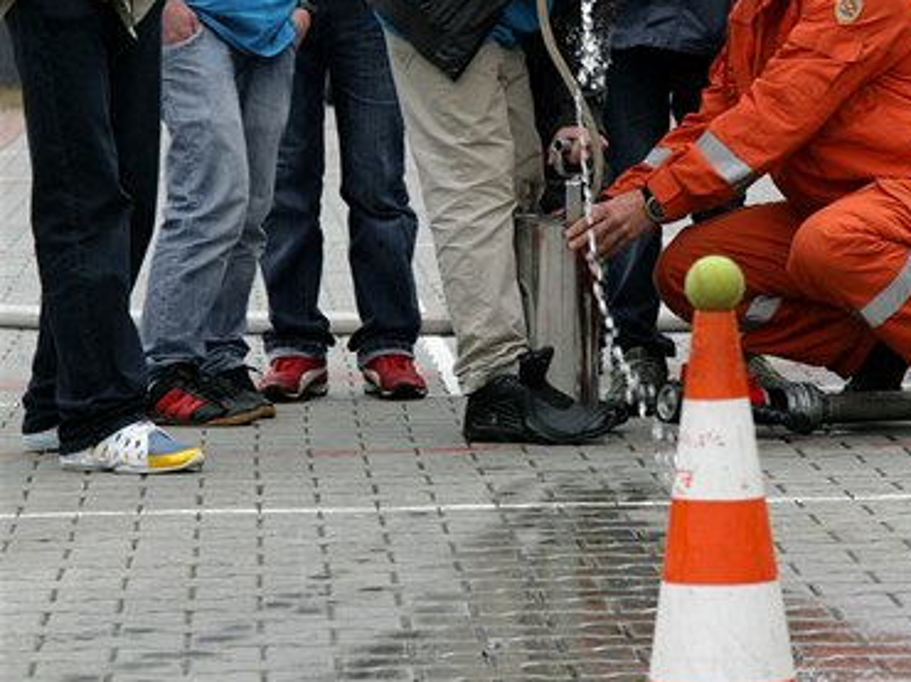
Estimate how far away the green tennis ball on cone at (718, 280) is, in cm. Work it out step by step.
Edge pixels: (684, 284), (745, 284)
Real span ~ 9.3 cm
Apparent span = 745 - 684 = 61 px
Focal length ~ 3130 px
Depth = focal length * real span / apparent span = 3130 * 9.3 / 61 = 477.2 cm
